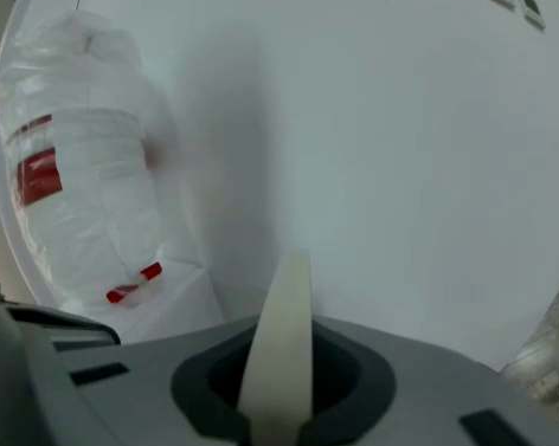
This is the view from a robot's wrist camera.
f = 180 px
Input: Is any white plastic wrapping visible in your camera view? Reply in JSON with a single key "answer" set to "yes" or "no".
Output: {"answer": "yes"}
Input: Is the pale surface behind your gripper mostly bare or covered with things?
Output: It is mostly bare.
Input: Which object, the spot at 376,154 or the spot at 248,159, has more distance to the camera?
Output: The spot at 248,159.
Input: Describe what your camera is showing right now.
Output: A dark grey gripper part with a pale pointed finger is in front of a plain, pale surface, with a white plastic-wrapped bundle with red markings at the left and part of a crinkled, shiny object at the right edge.
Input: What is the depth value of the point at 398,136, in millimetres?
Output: 222 millimetres.
